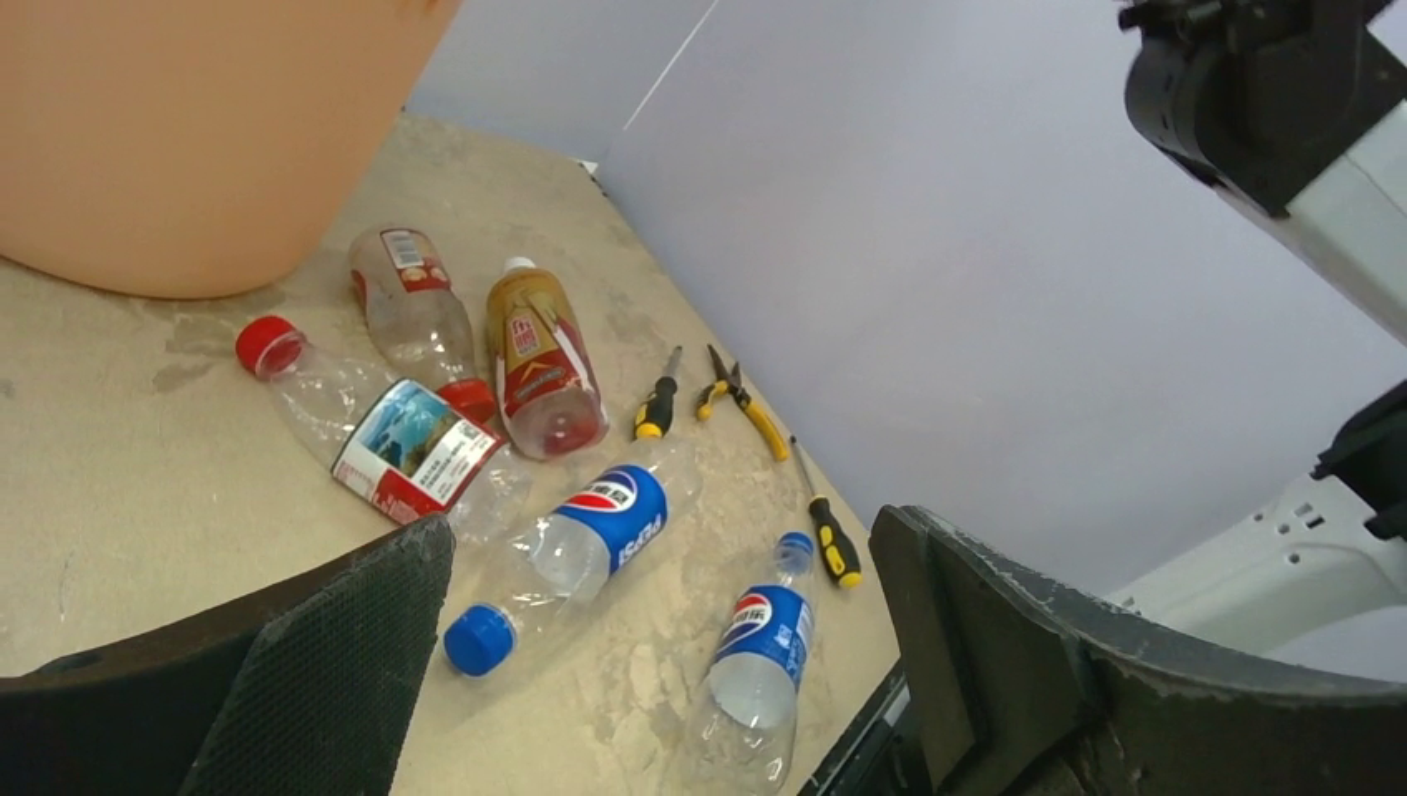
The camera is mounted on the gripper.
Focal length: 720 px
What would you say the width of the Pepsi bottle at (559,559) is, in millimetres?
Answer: 51 millimetres.
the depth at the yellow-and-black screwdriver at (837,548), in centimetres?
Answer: 65.9 centimetres.
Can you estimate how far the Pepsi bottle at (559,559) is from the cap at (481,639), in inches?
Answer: 2.5 inches.
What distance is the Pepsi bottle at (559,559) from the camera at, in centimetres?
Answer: 38.6 centimetres.
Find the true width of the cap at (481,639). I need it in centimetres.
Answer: 3.4 centimetres.
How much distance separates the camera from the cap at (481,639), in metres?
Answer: 0.336 metres.
